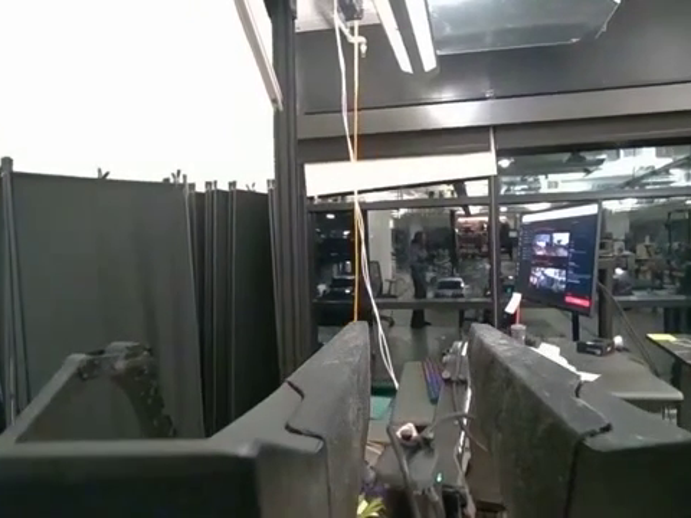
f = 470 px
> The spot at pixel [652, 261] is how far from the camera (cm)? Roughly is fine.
333 cm
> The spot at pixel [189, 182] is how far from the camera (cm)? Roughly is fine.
292 cm
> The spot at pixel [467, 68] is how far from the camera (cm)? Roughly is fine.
332 cm
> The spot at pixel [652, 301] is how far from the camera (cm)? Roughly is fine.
327 cm
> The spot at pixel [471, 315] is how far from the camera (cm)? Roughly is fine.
355 cm
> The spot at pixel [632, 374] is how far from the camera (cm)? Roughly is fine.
132 cm
